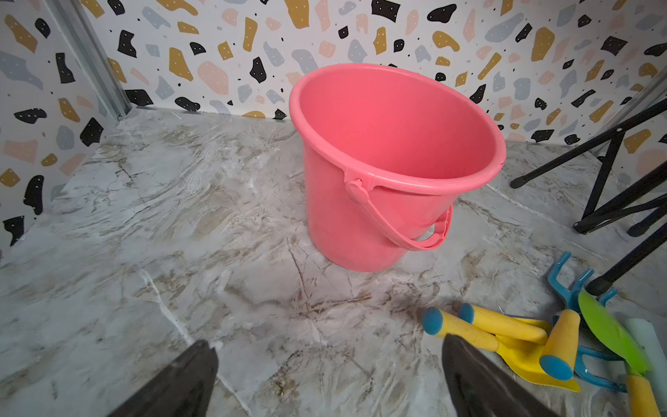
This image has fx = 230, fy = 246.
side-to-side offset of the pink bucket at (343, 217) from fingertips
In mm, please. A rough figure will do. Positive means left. -14
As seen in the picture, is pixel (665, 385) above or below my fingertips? below
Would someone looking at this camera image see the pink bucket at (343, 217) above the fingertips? yes
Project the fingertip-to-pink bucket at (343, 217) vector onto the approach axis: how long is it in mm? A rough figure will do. 142
